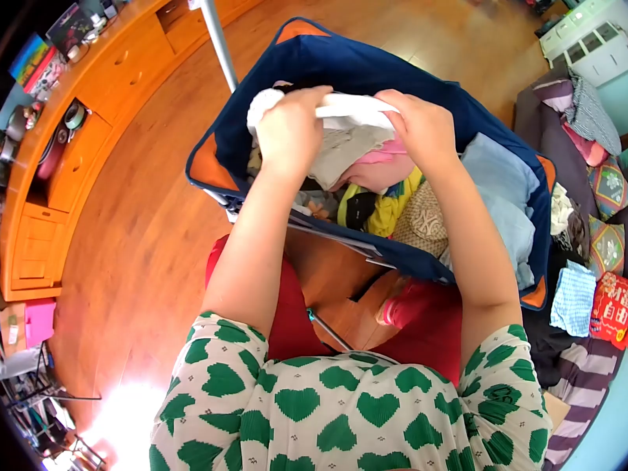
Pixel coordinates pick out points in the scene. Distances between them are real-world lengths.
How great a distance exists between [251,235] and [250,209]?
32 millimetres

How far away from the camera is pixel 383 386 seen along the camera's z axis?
238 mm

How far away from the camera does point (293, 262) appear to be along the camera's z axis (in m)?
0.884

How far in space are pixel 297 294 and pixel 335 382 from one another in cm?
22.5

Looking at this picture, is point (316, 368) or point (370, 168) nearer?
point (316, 368)

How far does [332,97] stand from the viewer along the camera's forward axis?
294 mm

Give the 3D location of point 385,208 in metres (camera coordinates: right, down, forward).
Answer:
(0.190, -0.070, 0.627)

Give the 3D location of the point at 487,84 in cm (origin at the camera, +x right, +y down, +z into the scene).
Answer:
(121.4, -106.6, 113.3)

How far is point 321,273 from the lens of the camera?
0.899 m

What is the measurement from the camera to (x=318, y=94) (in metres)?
0.286

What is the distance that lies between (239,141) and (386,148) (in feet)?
1.120

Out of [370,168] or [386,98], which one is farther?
[370,168]

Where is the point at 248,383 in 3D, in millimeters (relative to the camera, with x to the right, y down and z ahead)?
(-75, 163, 225)

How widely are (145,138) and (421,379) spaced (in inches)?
51.44

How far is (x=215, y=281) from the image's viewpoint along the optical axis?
0.306m

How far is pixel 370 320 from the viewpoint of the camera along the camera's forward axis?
0.903m

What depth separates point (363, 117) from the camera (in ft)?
1.099

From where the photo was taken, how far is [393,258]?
417 millimetres

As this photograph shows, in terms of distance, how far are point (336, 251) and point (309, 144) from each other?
0.670m

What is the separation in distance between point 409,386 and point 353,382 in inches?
2.71
